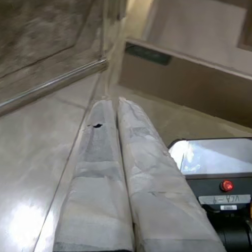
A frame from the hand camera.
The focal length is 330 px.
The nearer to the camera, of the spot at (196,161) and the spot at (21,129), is the spot at (196,161).
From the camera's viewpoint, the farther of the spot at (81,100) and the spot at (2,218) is the spot at (81,100).
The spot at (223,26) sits 91.8cm from the camera.
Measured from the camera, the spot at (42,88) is 100.5cm away.
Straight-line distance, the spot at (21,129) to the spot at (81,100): 22.1cm.
